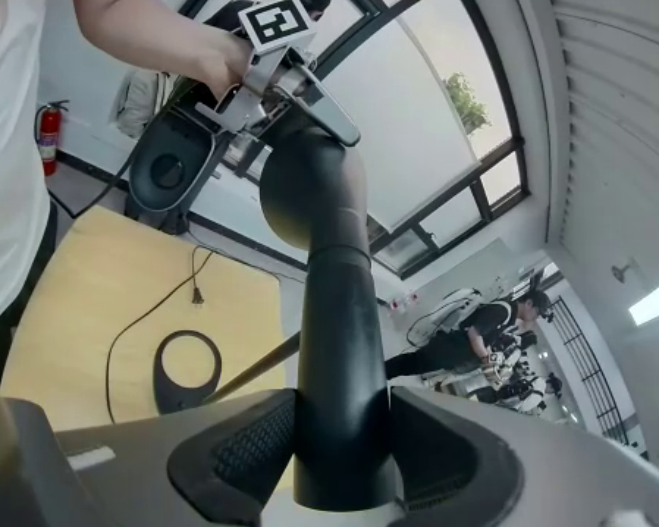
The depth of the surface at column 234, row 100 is 0.7 ft.
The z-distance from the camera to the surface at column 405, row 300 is 9.5 ft.
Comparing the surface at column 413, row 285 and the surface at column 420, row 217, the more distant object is the surface at column 413, row 285.
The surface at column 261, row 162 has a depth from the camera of 5.5 ft.
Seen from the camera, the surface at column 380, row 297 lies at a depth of 9.5 ft.
